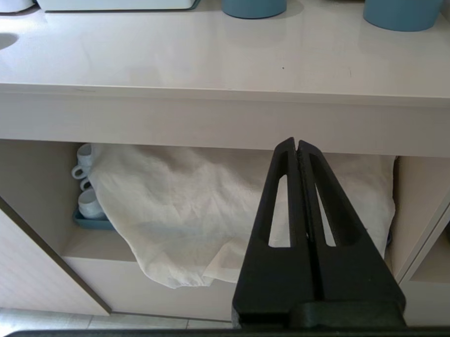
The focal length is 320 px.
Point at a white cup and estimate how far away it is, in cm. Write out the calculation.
Pixel: (90, 208)
Edge pixels: (82, 192), (95, 219)
Size in pixels = sqrt((95 - 82)**2 + (219 - 192)**2) = 30 px
Actual size ~ 7.3 cm
Depth = focal length * actual size / size in pixels = 320 * 7.3 / 30 = 77.9 cm
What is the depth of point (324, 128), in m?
0.422
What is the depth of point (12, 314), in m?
1.056
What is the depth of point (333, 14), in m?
0.560
